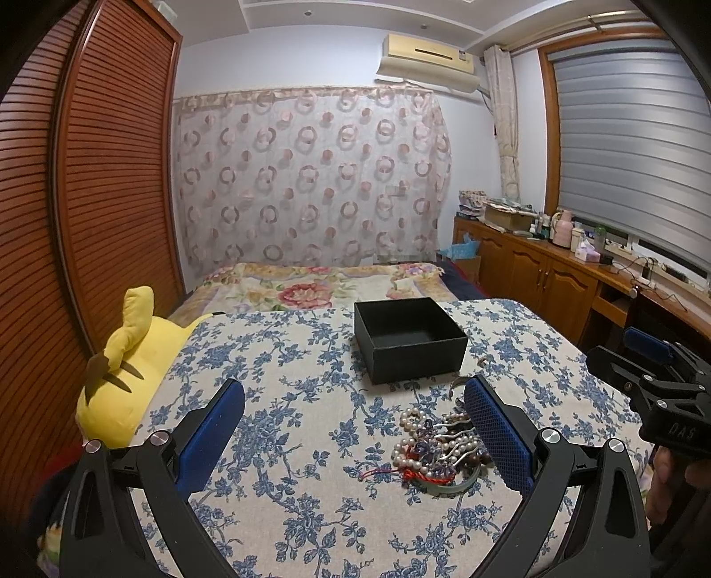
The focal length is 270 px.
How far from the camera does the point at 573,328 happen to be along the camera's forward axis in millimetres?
1129

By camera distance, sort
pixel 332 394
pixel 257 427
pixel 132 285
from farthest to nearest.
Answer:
pixel 132 285 > pixel 332 394 > pixel 257 427

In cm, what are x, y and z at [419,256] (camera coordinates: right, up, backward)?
(57.0, 40.8, -236.7)

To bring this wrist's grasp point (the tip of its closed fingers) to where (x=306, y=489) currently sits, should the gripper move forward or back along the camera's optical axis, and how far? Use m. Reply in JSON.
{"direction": "forward", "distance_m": 0.070}

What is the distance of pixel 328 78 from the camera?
1.64m

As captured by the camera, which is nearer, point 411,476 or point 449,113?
point 411,476

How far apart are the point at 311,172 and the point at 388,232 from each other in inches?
32.03

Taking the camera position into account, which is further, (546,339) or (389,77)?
(389,77)

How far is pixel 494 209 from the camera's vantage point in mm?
1752

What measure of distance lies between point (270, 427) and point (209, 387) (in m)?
0.11

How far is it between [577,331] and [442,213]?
1579 mm

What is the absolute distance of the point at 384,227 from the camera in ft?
7.33

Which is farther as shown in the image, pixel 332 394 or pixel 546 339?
pixel 546 339

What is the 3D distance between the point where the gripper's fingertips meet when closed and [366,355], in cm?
23.0

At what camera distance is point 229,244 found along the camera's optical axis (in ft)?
6.75

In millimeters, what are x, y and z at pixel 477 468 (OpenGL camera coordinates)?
(117, -159, -208)

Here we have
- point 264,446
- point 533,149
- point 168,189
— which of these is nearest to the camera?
point 264,446

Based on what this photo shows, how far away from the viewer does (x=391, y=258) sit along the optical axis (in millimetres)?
2357

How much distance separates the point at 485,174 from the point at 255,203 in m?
2.06

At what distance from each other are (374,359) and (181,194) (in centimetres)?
227.9

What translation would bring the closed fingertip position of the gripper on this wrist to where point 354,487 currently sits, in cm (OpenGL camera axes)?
(0.0, -13.1, -7.4)

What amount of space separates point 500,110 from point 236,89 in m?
2.20

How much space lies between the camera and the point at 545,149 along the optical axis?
1.48 meters

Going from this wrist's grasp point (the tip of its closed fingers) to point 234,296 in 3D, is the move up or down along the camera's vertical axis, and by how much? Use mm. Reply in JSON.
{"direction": "up", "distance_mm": 62}

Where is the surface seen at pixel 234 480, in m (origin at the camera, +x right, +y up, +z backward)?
(-0.113, -0.167, -0.199)

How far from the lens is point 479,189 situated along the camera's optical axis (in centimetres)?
221.1

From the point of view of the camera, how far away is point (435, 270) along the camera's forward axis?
5.115 ft
